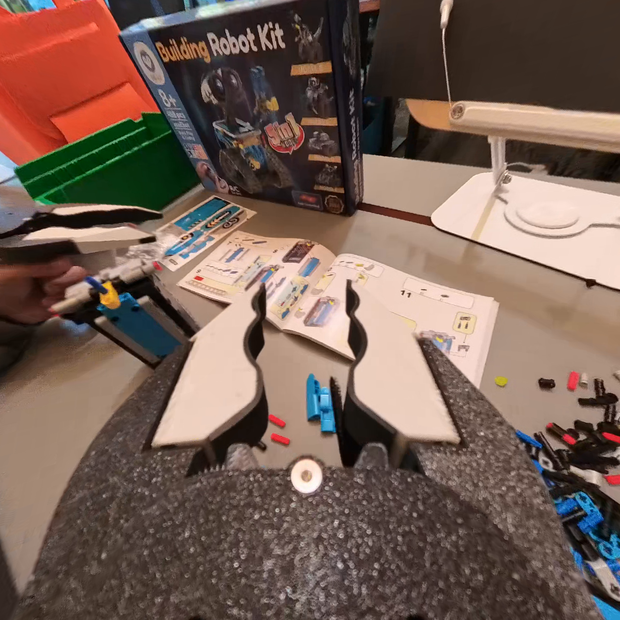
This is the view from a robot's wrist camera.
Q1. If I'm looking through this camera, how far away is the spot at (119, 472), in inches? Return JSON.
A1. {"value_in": 2.2}

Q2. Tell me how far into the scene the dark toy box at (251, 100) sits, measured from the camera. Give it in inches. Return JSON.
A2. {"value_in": 12.7}

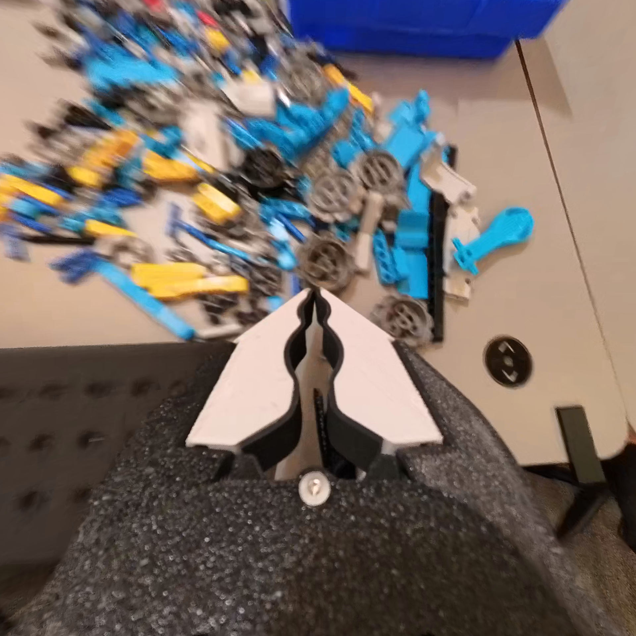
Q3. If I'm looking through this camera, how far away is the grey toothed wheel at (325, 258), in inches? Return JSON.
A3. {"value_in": 6.6}

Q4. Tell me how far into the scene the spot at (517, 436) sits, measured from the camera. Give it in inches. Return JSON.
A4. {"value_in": 6.6}

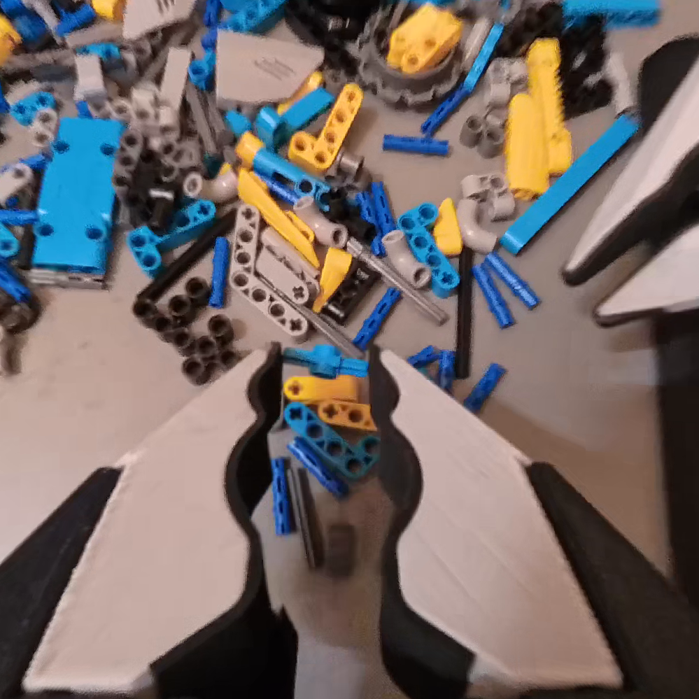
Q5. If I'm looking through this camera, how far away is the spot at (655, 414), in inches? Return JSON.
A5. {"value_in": 7.4}

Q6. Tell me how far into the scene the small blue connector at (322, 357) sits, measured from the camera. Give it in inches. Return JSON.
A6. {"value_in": 6.7}

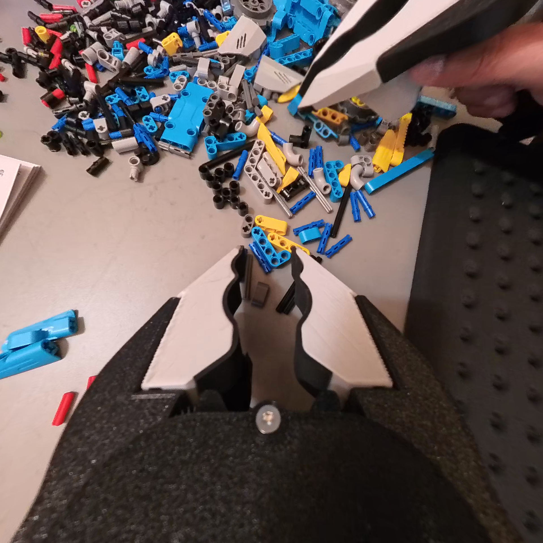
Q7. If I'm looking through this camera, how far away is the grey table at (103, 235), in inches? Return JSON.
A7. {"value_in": 6.0}

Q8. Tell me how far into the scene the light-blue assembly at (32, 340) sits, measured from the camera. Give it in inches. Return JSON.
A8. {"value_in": 5.0}

